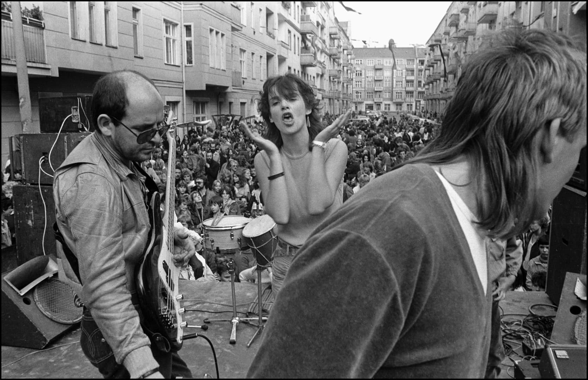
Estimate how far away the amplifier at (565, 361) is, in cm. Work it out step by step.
Edges: (539, 361), (586, 361)
Real size ≈ 26.2 cm
Size in pixels = 586 − 539 = 47 px
Focal length ≈ 480 px
Depth = focal length × real size / size in pixels = 480 × 26.2 / 47 = 267.6 cm
